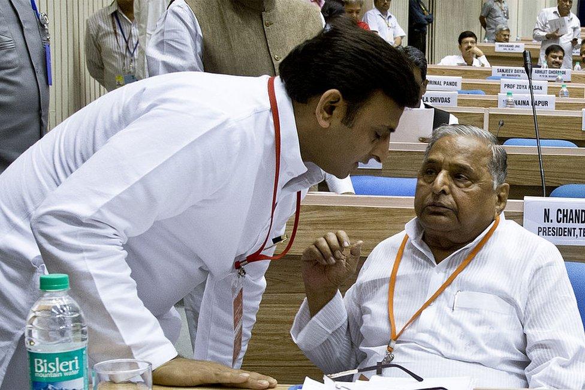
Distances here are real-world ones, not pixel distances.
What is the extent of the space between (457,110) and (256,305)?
3.57 metres

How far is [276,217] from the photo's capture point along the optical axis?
159cm

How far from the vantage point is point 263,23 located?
8.03ft

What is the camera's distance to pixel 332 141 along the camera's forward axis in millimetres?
1368

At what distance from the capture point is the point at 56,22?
5.23 meters

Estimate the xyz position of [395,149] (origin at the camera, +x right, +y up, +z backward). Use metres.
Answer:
(0.53, 0.24, -3.64)

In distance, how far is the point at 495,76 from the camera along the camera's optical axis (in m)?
9.01

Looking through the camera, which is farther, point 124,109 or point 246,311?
point 246,311

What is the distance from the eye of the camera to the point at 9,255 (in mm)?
1340

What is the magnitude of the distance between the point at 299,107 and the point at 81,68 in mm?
4823

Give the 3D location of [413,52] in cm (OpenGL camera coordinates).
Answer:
(69, 82, -407)

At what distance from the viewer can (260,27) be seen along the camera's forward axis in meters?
2.45

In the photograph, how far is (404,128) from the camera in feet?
12.9

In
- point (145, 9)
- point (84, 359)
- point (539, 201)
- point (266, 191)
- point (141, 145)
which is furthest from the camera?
point (145, 9)

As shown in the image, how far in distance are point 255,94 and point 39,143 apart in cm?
45

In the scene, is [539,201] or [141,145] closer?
[141,145]

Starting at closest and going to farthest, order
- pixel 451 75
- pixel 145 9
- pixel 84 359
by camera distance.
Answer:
pixel 84 359
pixel 145 9
pixel 451 75

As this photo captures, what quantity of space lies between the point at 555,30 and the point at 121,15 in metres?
9.20

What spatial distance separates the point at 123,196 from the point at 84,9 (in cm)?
497

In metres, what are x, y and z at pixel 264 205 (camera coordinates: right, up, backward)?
(-0.06, -0.02, -1.43)

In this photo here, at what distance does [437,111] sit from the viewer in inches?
161

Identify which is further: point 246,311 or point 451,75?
point 451,75

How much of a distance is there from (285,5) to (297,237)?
2.73ft
